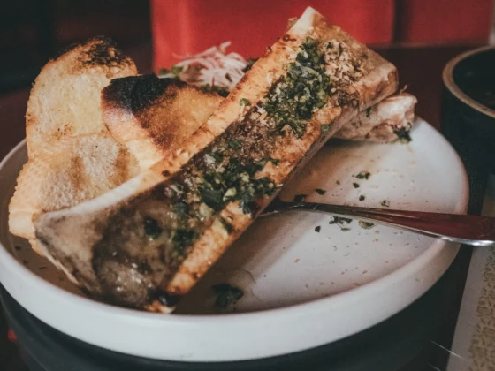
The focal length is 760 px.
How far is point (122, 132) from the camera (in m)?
0.337
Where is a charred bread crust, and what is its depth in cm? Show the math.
Location: (154, 114)
Endpoints: (102, 117), (214, 109)
Size in pixels = sqrt((214 - 102)^2 + (117 - 109)^2) = 112 px
Real size ≈ 5.0 cm
Depth = focal length * real size / size in pixels = 760 * 5.0 / 112 = 33.9 cm
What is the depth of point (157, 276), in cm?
28.4
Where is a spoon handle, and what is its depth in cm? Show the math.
Location: (407, 220)
Endpoints: (270, 204), (493, 232)
Size in pixels = sqrt((493 - 270)^2 + (232 - 204)^2) = 225 px
Real size ≈ 9.1 cm
Depth = focal length * real size / size in pixels = 760 * 9.1 / 225 = 30.7 cm
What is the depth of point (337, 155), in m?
0.395
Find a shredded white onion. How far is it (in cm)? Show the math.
Location: (211, 67)
Endpoints: (160, 76), (247, 64)
Size in pixels = sqrt((247 - 160)^2 + (76 - 64)^2) = 88 px
Real size ≈ 5.5 cm
Depth = focal length * real size / size in pixels = 760 * 5.5 / 88 = 47.5 cm
